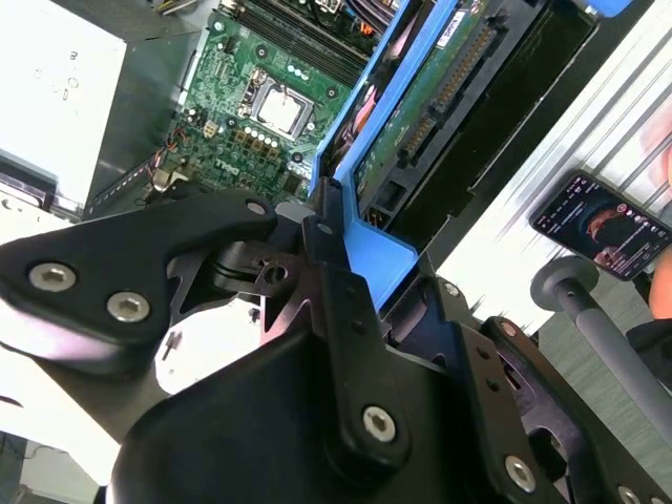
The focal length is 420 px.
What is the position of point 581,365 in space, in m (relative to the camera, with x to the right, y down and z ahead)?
(1.024, 0.484, 1.715)

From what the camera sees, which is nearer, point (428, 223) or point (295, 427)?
point (295, 427)

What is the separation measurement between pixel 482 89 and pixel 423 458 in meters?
0.101

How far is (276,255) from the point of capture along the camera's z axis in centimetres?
10.7

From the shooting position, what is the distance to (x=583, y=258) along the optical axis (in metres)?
0.499

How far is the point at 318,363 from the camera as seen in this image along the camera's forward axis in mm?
76

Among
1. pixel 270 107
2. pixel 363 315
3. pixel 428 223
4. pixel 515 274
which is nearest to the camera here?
pixel 363 315

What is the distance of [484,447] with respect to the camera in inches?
2.80

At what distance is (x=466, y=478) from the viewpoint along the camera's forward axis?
7.1 cm

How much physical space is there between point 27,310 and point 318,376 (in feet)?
0.153

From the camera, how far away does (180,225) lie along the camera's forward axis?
91mm

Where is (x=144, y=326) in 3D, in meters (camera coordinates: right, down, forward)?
(-0.031, 0.012, 0.067)

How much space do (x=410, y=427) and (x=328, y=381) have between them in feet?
0.051

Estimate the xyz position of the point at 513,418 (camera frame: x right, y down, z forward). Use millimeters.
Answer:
(35, 33, 81)

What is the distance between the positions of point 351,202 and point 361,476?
97 mm

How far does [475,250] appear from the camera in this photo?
0.503 metres

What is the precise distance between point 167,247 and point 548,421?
96 millimetres

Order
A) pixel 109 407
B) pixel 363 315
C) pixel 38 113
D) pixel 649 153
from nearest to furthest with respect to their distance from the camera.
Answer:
pixel 109 407 → pixel 363 315 → pixel 38 113 → pixel 649 153

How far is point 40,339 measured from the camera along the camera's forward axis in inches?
2.46

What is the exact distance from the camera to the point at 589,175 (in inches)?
17.17

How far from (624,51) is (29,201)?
0.528 m

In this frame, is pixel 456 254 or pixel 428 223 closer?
pixel 428 223

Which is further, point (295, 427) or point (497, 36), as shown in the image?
point (497, 36)
